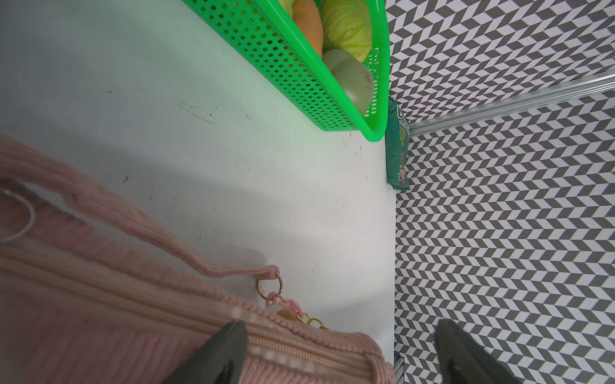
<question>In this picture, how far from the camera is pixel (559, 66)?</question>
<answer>52.9 cm.</answer>
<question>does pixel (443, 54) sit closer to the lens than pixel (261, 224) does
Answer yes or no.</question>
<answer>No.</answer>
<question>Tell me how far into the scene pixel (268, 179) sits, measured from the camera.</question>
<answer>27.7 cm.</answer>
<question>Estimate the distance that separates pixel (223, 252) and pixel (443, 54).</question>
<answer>62.8 cm.</answer>
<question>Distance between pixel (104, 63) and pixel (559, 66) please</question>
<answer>86.5 cm.</answer>
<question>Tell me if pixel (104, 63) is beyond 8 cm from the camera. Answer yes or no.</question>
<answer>Yes.</answer>
